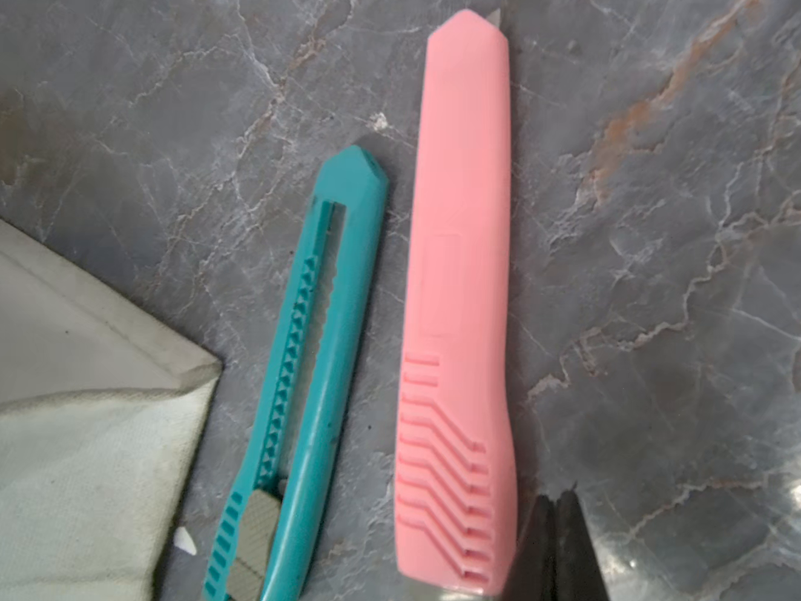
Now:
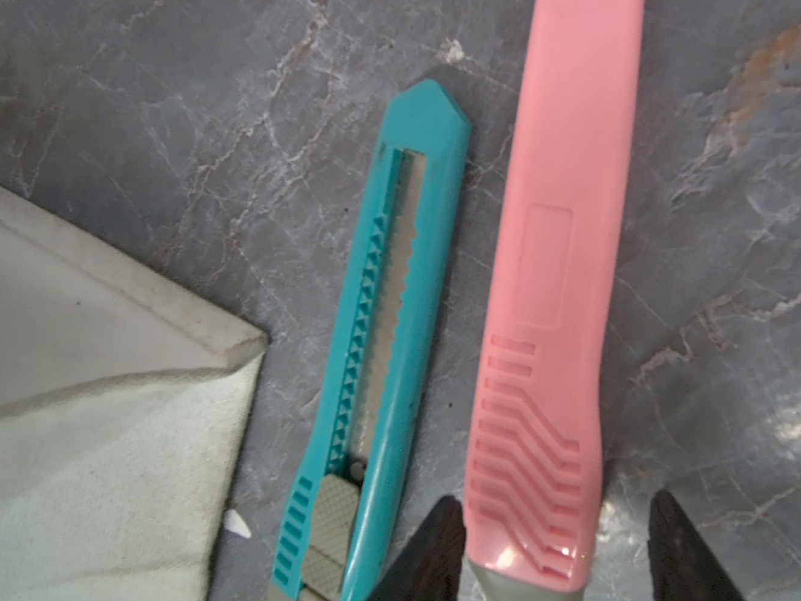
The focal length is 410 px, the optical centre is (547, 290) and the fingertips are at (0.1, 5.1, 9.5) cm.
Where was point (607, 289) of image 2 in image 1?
[499, 313]
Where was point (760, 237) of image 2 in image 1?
[622, 276]
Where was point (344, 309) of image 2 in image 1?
[277, 337]
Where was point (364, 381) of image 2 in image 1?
[294, 403]
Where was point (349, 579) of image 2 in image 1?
[269, 592]
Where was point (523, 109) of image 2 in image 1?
[419, 162]
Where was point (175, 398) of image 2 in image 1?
[133, 416]
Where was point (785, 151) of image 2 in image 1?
[639, 202]
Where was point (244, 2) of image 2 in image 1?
[223, 83]
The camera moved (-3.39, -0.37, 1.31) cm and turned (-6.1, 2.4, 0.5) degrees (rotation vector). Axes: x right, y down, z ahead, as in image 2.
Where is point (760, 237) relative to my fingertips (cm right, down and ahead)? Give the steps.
In image 1: (622, 276)
Lens distortion: small
Corrected for the turn = (622, 276) rotated by (6.1, -2.4, -0.5) degrees = (605, 232)
Parallax in x = 605 − 760 = -155 px
Pixels from centre = 605 − 547 = 58 px
Depth = (focal length × move right − pixels from centre × move ahead) ÷ parallax = (410 × (-3.39) − 58 × 1.31) ÷ (-155) = (-1389.9 − 75.98) ÷ (-155) = -1465.88 ÷ (-155) = 9.5 cm
Right of the camera = (x − centre x) × depth ÷ focal length = (760 − 547) × 9.5 ÷ 410 = 4.9 cm
Down from the camera = (y − centre y) × depth ÷ focal length = (237 − 290) × 9.5 ÷ 410 = -1.2 cm
From the fingertips = (right, down, depth) − fingertips = (4.9, -1.2, 9.5) − (0.1, 5.1, 9.5) = (4.8, -6.3, 0.0) cm
Would closing now pinch that exact spot? no
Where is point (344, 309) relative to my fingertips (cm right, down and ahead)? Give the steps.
In image 1: (277, 337)
Lens distortion: small
Corrected for the turn = (277, 337) rotated by (6.1, -2.4, -0.5) degrees = (254, 296)
Parallax in x = 254 − 344 = -90 px
Pixels from centre = 254 − 547 = -293 px
Depth = (focal length × move right − pixels from centre × move ahead) ÷ parallax = (410 × (-3.39) − (-293) × 1.31) ÷ (-90) = (-1389.9 − (-383.83)) ÷ (-90) = -1006.07 ÷ (-90) = 11.2 cm
Right of the camera = (x − centre x) × depth ÷ focal length = (344 − 547) × 11.2 ÷ 410 = -5.5 cm
Down from the camera = (y − centre y) × depth ÷ focal length = (309 − 290) × 11.2 ÷ 410 = 0.5 cm
From the fingertips = (right, down, depth) − fingertips = (-5.5, 0.5, 11.2) − (0.1, 5.1, 9.5) = (-5.6, -4.6, 1.7) cm
Would closing now pinch that exact spot? no
